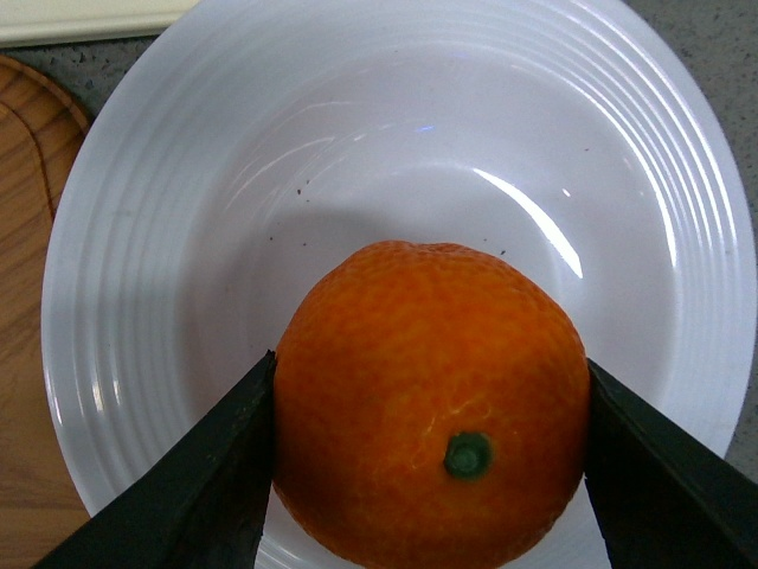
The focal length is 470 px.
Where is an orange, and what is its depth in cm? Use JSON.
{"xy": [432, 402], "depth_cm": 7.6}
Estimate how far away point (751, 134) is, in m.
0.20
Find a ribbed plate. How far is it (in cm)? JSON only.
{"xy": [155, 178], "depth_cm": 11.5}
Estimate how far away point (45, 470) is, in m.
0.12
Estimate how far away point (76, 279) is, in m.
0.11
